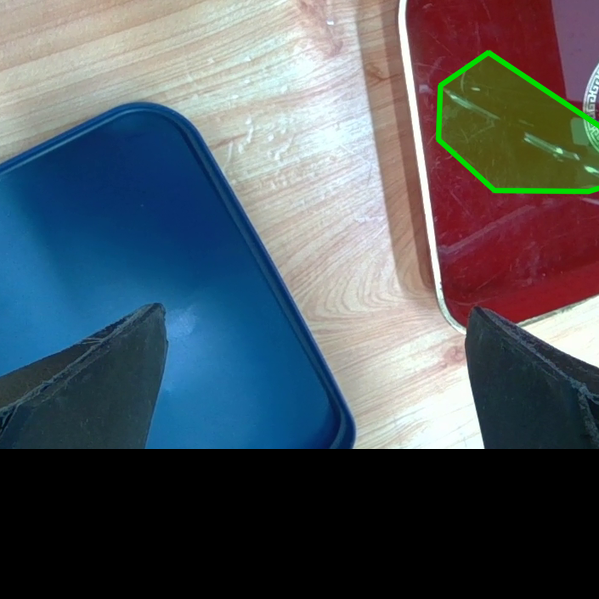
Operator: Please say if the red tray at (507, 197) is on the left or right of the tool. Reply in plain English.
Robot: Right, judging by the image.
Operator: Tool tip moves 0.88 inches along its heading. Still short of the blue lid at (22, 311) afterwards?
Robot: Yes
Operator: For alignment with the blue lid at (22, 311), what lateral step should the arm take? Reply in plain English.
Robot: Approximately 4.4 inches left.
